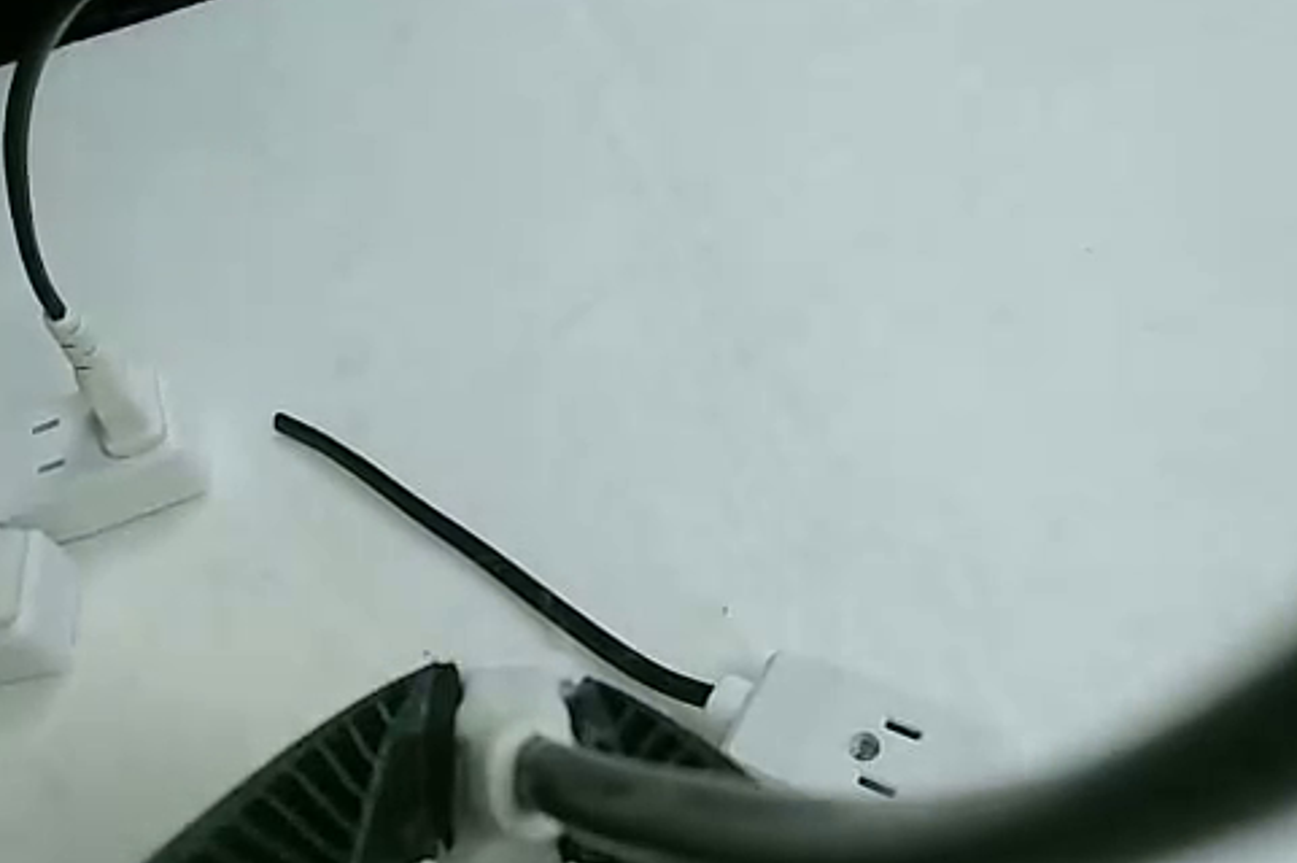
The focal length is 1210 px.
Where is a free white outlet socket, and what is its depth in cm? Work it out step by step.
Location: (49, 478)
Opposite edges: (64, 400), (109, 527)
Span in the image = sqrt((109 - 64)**2 + (527 - 400)**2) = 135 px
True span ~ 3.1 cm
Depth = focal length * true span / span in the image = 1210 * 3.1 / 135 = 27.8 cm
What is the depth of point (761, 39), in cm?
33.4
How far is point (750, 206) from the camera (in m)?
0.308
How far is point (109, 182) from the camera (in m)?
0.348
